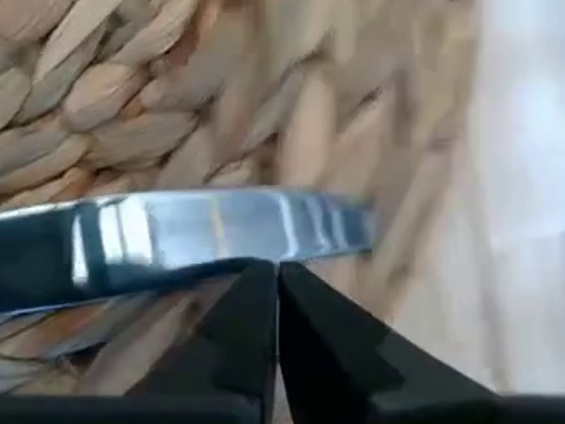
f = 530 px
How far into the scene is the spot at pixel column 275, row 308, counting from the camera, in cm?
That's 8.3 centimetres.

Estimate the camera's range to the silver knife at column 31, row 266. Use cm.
Maybe 9.3 centimetres.

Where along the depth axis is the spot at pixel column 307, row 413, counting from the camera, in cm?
Its depth is about 8.2 centimetres.

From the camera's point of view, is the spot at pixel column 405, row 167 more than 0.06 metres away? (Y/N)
Y

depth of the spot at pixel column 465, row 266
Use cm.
15.5 centimetres, roughly.

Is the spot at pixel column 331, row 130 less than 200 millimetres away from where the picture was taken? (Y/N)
Y

